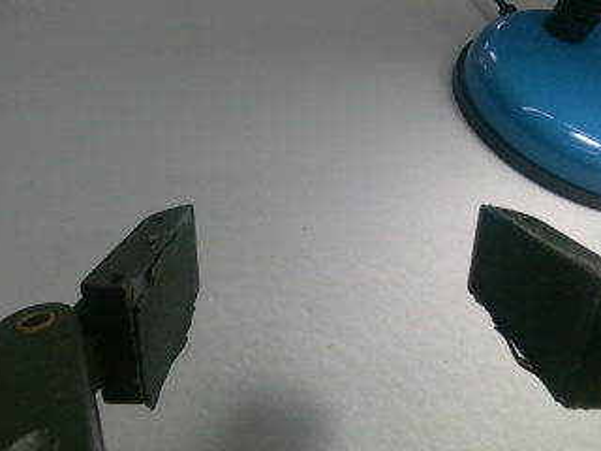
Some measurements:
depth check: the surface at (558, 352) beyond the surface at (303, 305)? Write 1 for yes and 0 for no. 0
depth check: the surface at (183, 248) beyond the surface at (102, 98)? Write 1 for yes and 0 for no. 0
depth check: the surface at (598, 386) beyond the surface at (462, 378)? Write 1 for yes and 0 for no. 0
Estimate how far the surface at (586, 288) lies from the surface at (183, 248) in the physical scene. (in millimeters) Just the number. 73
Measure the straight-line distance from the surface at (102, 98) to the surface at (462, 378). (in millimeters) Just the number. 184
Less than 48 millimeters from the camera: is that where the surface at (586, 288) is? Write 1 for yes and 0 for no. 0
